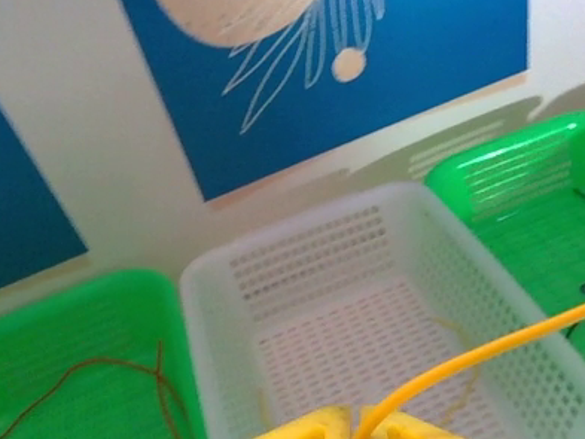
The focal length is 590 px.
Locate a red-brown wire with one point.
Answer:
(97,362)

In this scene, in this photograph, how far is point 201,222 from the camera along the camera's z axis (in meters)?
0.64

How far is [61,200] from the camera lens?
57.2 centimetres

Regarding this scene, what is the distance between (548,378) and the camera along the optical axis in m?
0.42

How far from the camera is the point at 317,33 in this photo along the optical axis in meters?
0.57

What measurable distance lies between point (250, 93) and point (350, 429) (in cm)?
52.5

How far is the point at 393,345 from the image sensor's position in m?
0.57

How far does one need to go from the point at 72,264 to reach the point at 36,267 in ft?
0.11

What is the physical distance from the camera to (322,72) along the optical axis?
1.956 feet

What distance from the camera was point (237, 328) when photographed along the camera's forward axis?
1.984 feet

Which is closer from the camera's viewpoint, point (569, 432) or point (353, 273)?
point (569, 432)

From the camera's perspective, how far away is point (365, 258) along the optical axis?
632 mm

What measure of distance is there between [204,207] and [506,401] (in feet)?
1.16

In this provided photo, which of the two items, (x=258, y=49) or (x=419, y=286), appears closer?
(x=258, y=49)

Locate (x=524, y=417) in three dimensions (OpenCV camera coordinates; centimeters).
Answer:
(19.1, 16.3, 46.3)

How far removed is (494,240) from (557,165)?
118 millimetres

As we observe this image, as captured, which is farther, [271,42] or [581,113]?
[581,113]

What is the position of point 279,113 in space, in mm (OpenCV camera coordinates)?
(-13, -108, 604)
